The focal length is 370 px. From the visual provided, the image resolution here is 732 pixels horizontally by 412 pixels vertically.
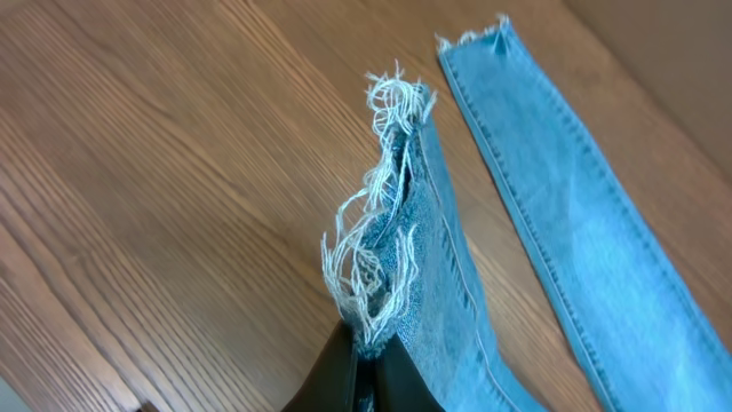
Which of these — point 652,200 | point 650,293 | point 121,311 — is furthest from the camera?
point 652,200

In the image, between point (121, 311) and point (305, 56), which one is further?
point (305, 56)

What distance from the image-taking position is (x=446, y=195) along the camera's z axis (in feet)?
1.47

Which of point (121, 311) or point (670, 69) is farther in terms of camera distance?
point (670, 69)

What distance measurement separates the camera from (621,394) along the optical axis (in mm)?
448

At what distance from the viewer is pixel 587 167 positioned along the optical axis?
50.3 cm

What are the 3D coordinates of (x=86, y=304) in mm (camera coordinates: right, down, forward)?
(-268, 93, 350)

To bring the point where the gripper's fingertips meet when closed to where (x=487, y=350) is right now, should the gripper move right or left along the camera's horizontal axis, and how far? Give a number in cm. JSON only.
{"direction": "right", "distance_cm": 13.8}

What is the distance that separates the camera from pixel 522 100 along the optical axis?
50.4cm

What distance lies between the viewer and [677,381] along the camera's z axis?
1.535 ft

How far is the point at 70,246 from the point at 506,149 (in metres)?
0.50

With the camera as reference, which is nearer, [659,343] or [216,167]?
[216,167]

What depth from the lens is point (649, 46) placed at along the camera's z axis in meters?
0.51

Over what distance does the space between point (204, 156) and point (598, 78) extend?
55.3 centimetres

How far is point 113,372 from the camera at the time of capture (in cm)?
34.4

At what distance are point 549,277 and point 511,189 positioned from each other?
119 millimetres

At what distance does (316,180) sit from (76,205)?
0.24 meters

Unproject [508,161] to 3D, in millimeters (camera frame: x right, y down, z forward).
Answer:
(182, -58, 480)

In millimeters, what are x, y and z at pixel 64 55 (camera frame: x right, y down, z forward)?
(-322, -161, 392)

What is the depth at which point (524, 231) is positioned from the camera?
46.5 cm

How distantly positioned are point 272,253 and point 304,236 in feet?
0.13

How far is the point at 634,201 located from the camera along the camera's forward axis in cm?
51.1

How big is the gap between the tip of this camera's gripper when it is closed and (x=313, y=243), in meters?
0.32

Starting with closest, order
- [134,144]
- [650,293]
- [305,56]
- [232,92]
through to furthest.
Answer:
[134,144] < [232,92] < [305,56] < [650,293]

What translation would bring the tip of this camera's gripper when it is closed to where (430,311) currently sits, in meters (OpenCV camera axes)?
(0.071, 0.083, 0.318)

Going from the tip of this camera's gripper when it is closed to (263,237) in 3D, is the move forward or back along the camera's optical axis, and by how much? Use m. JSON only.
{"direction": "forward", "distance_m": 0.303}

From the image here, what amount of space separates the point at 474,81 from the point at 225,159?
330mm
